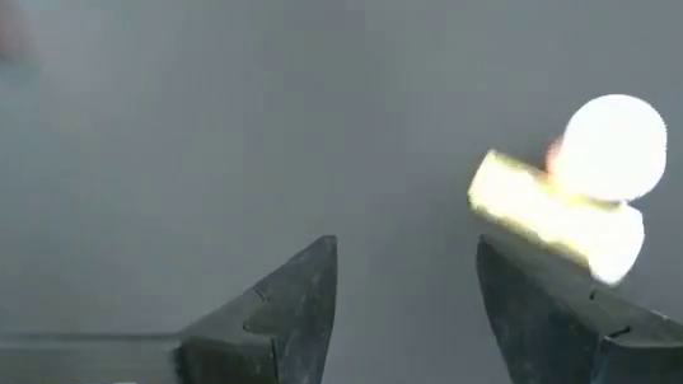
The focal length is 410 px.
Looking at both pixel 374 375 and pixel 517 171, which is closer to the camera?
pixel 517 171

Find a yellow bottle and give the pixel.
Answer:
(537, 214)

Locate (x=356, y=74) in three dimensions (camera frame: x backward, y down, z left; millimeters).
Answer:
(-207, -60, -8)

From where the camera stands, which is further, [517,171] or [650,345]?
[517,171]

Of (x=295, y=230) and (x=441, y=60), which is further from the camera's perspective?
(x=295, y=230)

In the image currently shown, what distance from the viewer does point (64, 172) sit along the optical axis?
0.868 ft

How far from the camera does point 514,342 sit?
8.3 cm

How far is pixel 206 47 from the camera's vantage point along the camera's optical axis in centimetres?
23.6

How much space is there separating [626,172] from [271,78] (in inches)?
6.74

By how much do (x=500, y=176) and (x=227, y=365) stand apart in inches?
5.70

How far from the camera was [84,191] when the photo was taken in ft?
0.848

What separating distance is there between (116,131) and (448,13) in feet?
0.664

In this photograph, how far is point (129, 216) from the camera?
24.7 centimetres

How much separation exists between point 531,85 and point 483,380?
0.135 m

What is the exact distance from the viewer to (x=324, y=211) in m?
0.210

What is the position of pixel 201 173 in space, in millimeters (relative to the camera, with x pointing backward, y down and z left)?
(-233, -10, 77)

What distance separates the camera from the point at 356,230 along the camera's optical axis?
8.03 inches

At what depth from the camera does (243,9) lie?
229 mm
